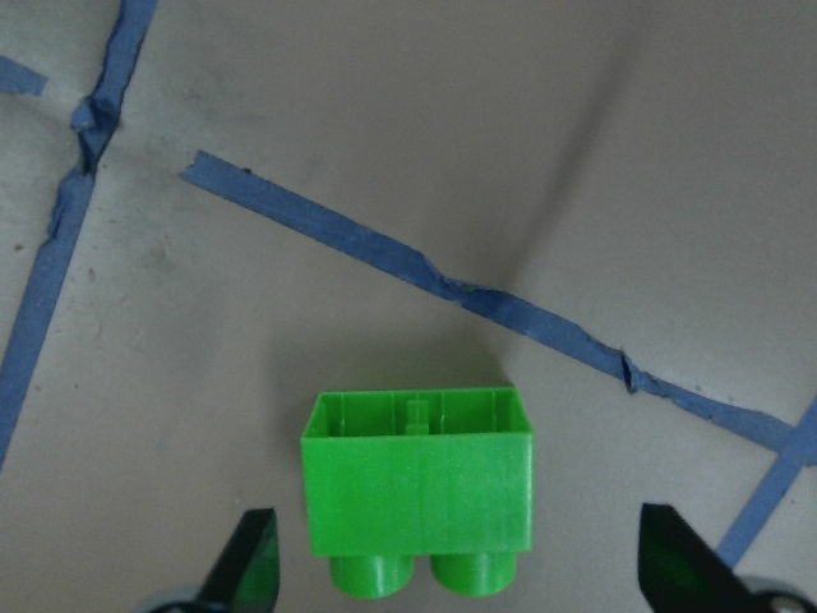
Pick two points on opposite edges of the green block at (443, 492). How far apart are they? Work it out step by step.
True size ≈ 6.1 cm
Endpoints: (307, 494), (532, 491)
Apparent size = √((532 − 307)² + (494 − 491)²) = 225 px
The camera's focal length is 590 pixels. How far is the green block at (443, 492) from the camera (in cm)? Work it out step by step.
Distance = focal length × true size / apparent size = 590 × 6.1 / 225 = 16.0 cm
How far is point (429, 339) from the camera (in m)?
0.186
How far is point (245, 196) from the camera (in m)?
0.176
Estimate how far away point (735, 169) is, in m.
0.172
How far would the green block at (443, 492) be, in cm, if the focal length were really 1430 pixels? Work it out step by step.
Distance = focal length × true size / apparent size = 1430 × 6.1 / 225 = 38.8 cm
